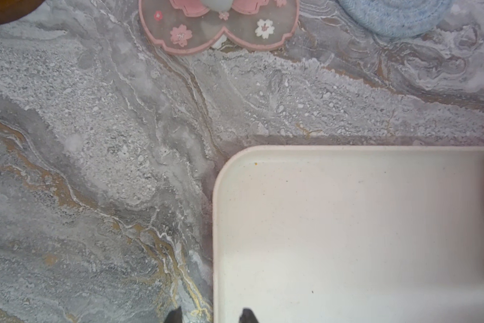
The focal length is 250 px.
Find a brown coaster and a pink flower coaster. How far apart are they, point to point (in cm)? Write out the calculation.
Brown coaster: at (7, 1), depth ≈ 16.2 cm
Pink flower coaster: at (183, 27), depth ≈ 17.8 cm
Offset across the image ≈ 11.6 cm
Depth offset = 17.8 - 16.2 = 1.6 cm
Straight-line distance = √(offset across the image² + depth offset²) = √(11.6² + 1.6²) = 11.7 cm
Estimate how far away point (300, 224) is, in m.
0.177
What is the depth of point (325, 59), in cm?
19.0
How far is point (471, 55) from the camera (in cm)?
20.0
